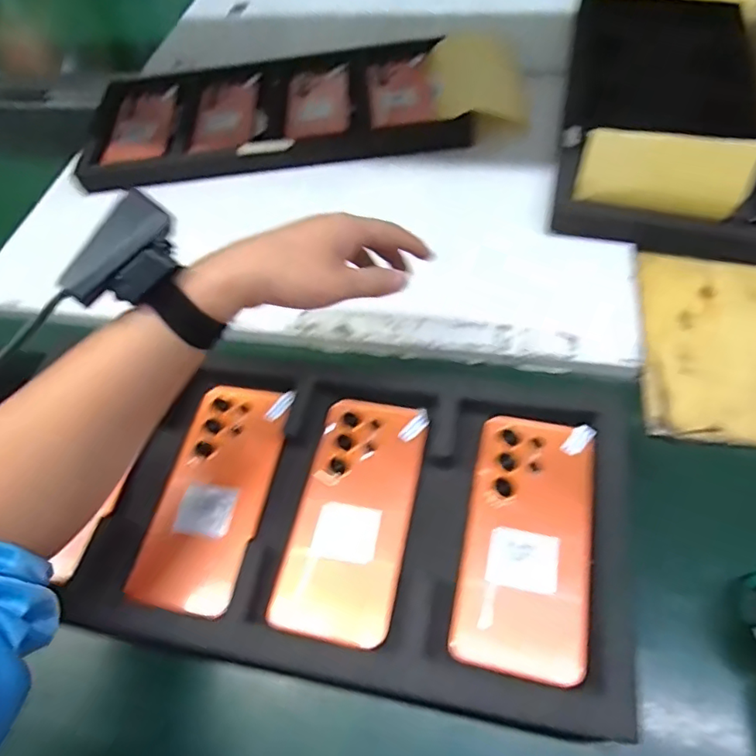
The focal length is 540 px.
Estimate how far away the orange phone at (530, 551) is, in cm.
36.4
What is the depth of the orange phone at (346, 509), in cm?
38.3
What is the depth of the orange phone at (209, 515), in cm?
40.5
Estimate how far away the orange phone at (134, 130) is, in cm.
70.8
